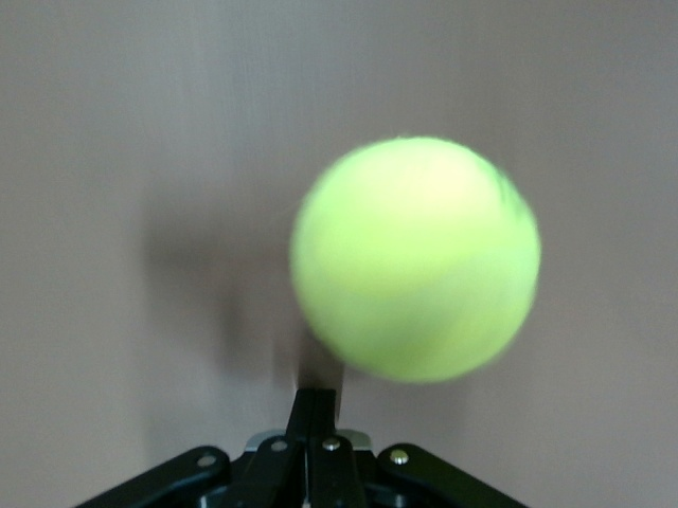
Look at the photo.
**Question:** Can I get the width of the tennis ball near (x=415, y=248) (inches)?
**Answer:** 3.5

